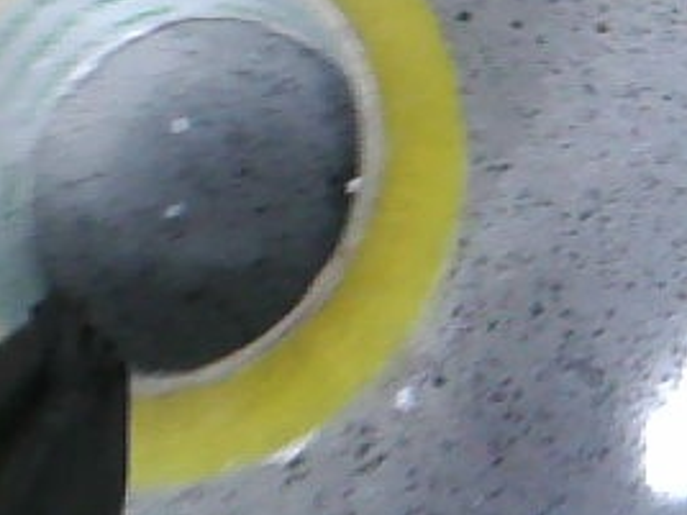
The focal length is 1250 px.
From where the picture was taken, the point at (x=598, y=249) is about 0.258m away.
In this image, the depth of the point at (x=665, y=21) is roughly 0.261m.
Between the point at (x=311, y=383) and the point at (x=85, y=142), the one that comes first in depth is the point at (x=311, y=383).
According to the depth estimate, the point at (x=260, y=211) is 0.268m from the camera.
